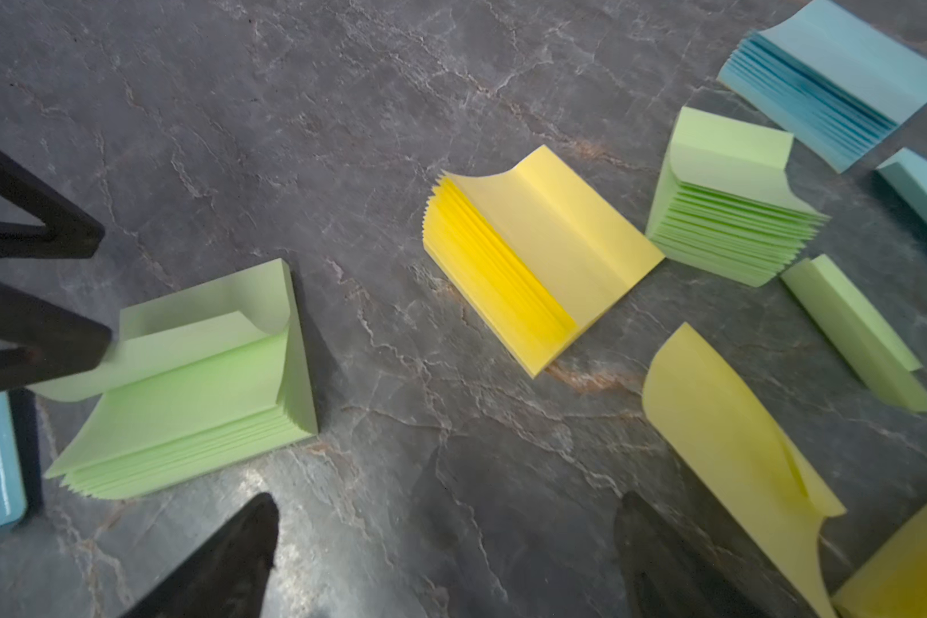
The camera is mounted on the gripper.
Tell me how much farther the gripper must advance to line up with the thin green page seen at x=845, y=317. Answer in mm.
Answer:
81
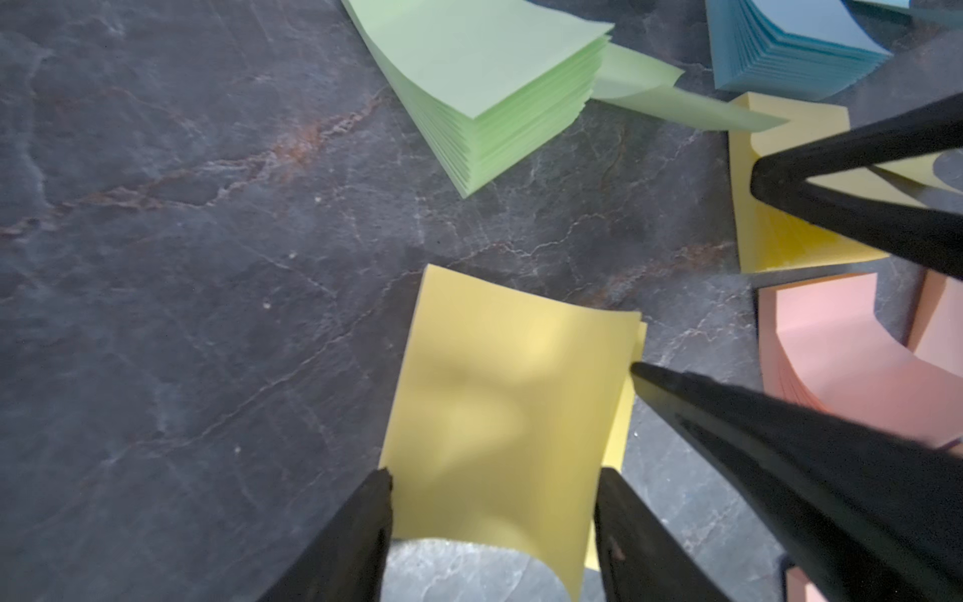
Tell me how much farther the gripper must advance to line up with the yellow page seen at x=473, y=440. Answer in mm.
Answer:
15
